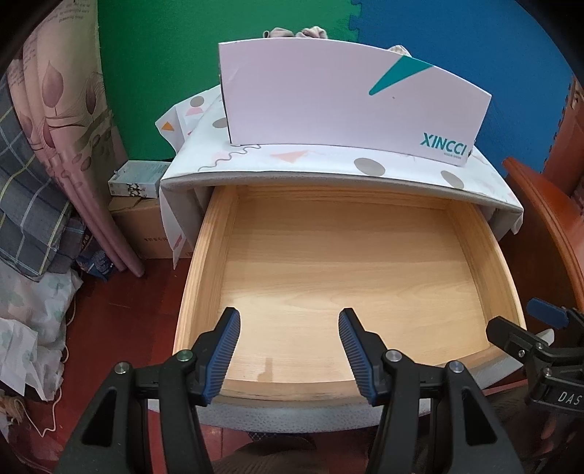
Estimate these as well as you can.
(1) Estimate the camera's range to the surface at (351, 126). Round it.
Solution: 20cm
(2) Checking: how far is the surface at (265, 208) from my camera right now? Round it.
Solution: 35cm
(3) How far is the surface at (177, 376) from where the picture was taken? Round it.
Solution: 6cm
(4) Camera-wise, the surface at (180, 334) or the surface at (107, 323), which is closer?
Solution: The surface at (180, 334)
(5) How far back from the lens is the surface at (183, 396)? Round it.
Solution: 5cm
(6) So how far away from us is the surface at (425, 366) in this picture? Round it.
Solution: 7cm
